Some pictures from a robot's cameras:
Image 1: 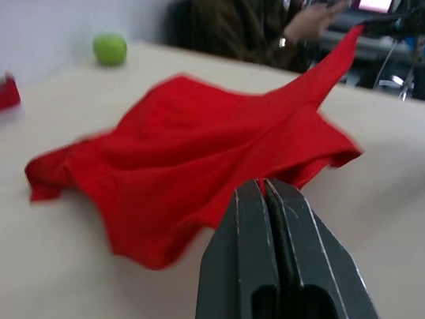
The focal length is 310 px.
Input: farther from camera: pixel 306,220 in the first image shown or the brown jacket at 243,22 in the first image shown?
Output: Seen from the camera, of pixel 306,220 in the first image shown and the brown jacket at 243,22 in the first image shown the further one is the brown jacket at 243,22 in the first image shown.
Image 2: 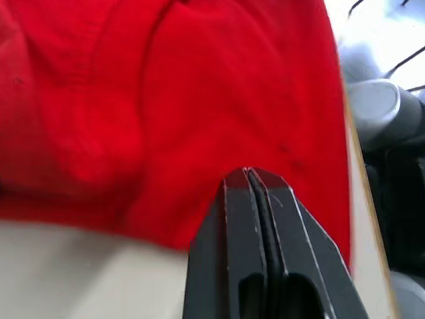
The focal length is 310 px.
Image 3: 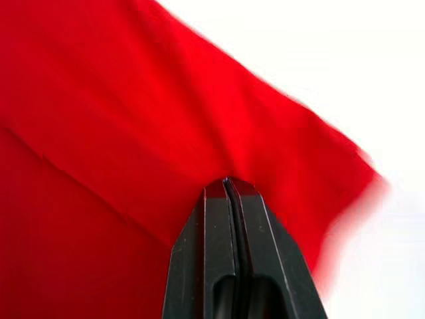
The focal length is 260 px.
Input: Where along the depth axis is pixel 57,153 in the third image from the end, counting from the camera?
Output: Pixel 57,153 in the third image from the end is at a depth of 15.1 in.
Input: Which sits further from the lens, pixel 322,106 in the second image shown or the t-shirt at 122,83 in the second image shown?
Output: Between the t-shirt at 122,83 in the second image shown and pixel 322,106 in the second image shown, the greater distance from the camera belongs to pixel 322,106 in the second image shown.
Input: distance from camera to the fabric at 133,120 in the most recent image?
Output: The image puts the fabric at 133,120 in the most recent image at a depth of 3.8 in.
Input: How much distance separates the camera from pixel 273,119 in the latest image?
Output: From the look of it, pixel 273,119 in the latest image is 4.1 in from the camera.
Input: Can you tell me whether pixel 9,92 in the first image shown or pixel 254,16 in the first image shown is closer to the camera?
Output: Comparing pixel 9,92 in the first image shown and pixel 254,16 in the first image shown, the smaller distance from the camera belongs to pixel 9,92 in the first image shown.
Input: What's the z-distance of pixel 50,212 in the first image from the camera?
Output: The range from the camera to pixel 50,212 in the first image is 14.0 in.
